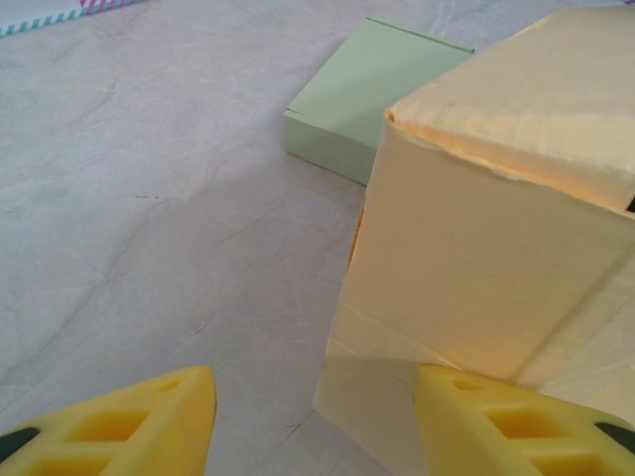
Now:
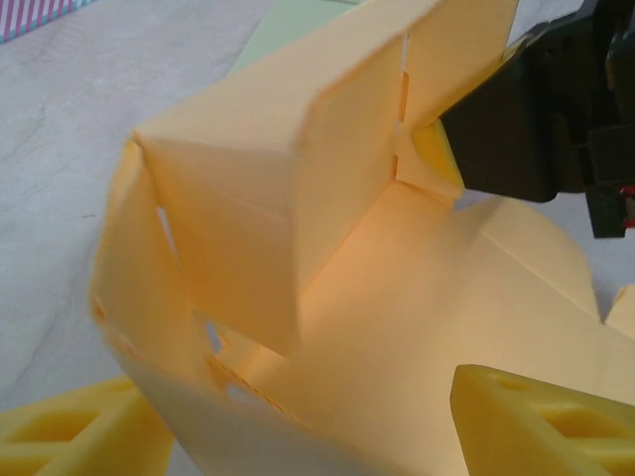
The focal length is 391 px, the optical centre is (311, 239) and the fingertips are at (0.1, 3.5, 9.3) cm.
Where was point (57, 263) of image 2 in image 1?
[101, 237]
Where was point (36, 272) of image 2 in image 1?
[79, 242]
